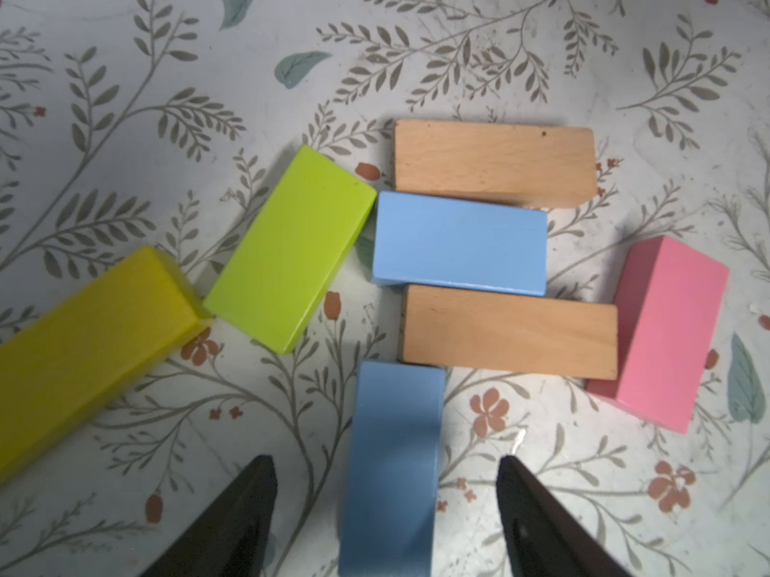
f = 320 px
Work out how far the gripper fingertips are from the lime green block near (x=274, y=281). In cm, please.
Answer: It measures 6.4 centimetres.
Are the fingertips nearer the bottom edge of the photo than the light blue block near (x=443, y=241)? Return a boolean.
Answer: True.
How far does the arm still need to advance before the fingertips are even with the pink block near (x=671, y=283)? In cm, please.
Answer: 4.3 centimetres from the fingertips.
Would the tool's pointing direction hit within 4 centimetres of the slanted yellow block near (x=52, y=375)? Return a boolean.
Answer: False
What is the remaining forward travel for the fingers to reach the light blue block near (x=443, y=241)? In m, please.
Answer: Approximately 0.044 metres.
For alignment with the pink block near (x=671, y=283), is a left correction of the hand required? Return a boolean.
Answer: False
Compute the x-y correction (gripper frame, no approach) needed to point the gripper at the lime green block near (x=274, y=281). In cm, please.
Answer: The gripper should go 3.5 centimetres to the left and 4.2 centimetres up.
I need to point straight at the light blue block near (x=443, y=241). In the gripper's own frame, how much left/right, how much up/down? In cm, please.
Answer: To center the light blue block near (x=443, y=241) on the tool axis, the gripper moves 2.1 centimetres to the right and 5.1 centimetres up.
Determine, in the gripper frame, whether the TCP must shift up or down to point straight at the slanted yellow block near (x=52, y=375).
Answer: It's up.
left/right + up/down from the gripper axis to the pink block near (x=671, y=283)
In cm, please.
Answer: The alignment correction needed for the pink block near (x=671, y=283) in the end effector's frame is 10.4 centimetres to the right and 3.6 centimetres up.
